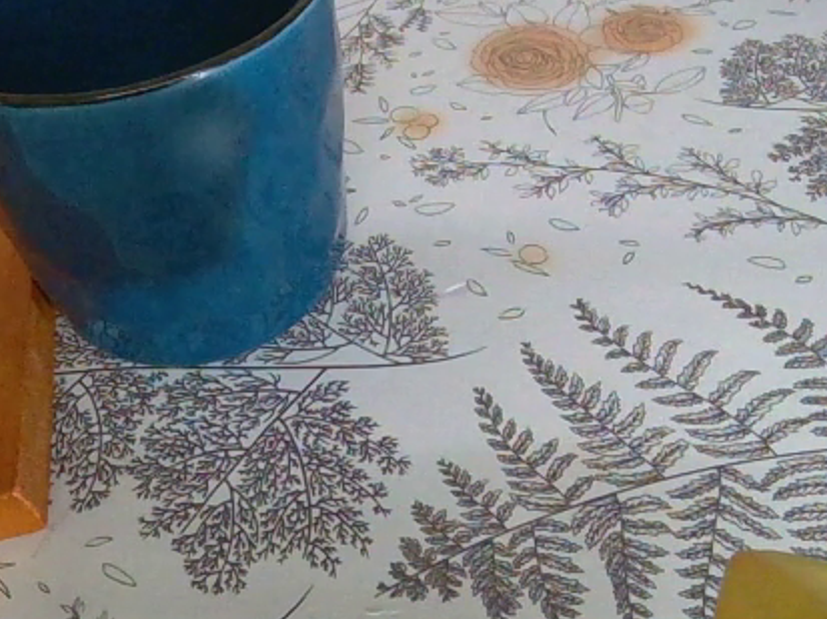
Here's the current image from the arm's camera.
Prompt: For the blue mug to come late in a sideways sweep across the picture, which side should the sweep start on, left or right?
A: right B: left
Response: A: right

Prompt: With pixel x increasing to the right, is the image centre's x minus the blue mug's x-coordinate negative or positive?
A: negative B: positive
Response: B: positive

